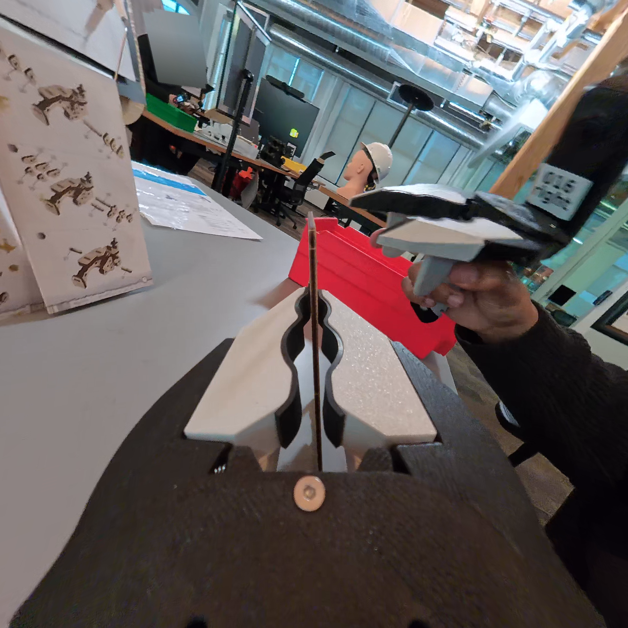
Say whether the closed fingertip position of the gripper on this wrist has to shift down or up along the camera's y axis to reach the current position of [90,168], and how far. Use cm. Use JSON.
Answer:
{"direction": "up", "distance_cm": 9.4}

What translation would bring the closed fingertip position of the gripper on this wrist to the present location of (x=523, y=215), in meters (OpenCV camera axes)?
(0.159, -0.061, 0.048)

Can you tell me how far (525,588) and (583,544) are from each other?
0.35 m

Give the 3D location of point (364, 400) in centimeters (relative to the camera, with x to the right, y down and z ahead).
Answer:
(1.4, 2.4, 7.3)

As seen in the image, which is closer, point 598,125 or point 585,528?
point 598,125

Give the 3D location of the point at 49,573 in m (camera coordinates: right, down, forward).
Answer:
(-0.044, 0.043, 0.044)

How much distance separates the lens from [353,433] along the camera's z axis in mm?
69

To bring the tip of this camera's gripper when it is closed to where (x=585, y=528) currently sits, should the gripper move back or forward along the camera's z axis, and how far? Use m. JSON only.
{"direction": "forward", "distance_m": 0.100}

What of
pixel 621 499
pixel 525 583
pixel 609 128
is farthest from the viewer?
pixel 621 499

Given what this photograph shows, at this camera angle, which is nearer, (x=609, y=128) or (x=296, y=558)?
(x=296, y=558)

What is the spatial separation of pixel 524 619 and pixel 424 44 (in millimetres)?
5208

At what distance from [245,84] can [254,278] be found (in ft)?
3.60

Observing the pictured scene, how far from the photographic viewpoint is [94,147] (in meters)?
0.20

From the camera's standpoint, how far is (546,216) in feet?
0.70

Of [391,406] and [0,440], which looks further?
[0,440]

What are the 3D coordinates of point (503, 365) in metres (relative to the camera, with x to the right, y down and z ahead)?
(0.201, 0.054, 0.279)

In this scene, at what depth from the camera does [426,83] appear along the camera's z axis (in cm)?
421.4

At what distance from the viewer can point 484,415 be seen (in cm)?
198.6

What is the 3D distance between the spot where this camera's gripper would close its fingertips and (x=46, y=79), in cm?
21.5

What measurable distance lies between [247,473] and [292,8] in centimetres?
655.2

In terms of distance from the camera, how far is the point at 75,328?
19.2 centimetres

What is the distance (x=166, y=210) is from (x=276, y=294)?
0.831ft

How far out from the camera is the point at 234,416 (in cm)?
6.8

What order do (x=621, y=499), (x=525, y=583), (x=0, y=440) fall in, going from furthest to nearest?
(x=621, y=499) → (x=0, y=440) → (x=525, y=583)

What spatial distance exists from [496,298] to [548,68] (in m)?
4.20

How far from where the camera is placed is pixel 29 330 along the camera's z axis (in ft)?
0.57

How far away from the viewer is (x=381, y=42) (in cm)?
399.9
